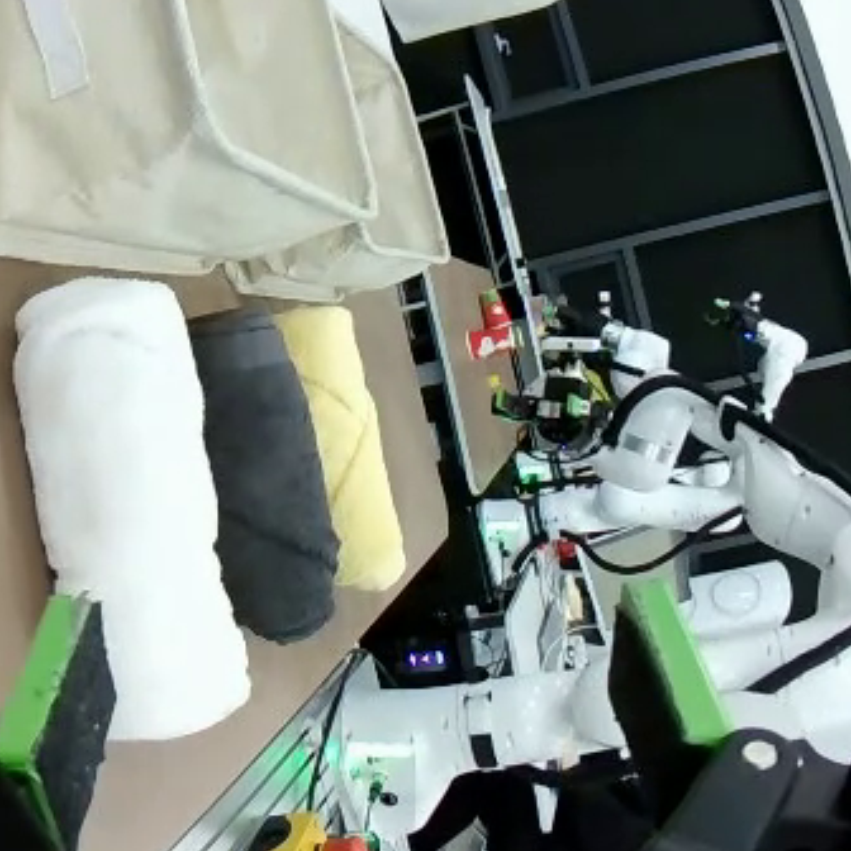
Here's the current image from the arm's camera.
Was the camera aimed too far right to have the grey towel at (x=279, y=543) centred?
Yes

Relative to the grey towel at (x=279, y=543), is steering to the right a move toward or away from it?
Away from

